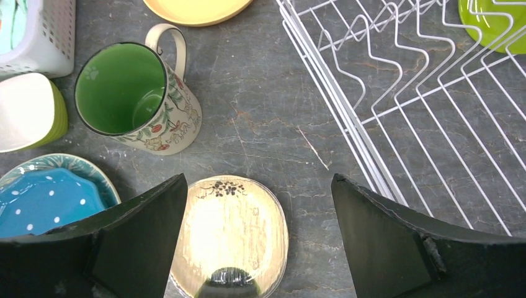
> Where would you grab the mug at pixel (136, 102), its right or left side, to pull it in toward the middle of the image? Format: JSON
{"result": "right"}
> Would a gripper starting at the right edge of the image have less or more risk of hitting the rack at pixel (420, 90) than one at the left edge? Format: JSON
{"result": "more"}
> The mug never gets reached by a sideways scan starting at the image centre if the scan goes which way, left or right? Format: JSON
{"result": "right"}
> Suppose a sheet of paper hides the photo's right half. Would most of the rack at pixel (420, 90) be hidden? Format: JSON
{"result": "yes"}
